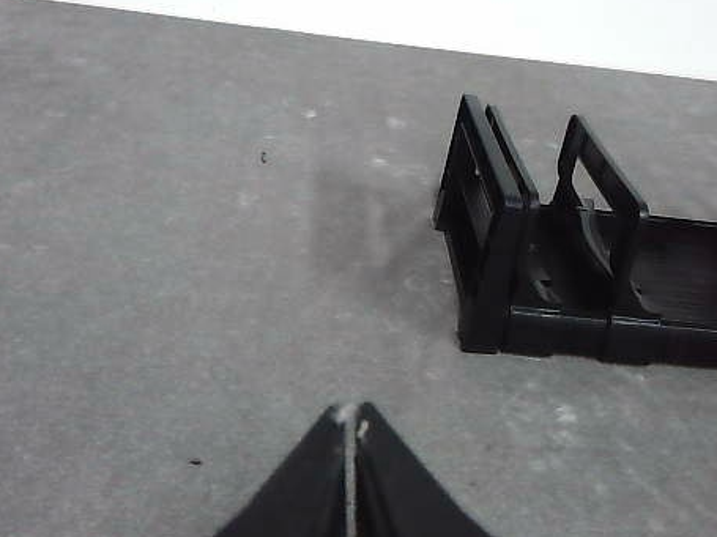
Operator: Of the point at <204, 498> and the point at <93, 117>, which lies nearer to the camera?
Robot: The point at <204, 498>
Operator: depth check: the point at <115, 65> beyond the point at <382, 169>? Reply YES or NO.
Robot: YES
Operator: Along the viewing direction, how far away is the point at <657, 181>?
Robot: Approximately 51.1 cm
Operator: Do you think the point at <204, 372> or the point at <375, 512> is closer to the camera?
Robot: The point at <375, 512>
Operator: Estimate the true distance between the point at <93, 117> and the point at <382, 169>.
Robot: Approximately 19.5 cm
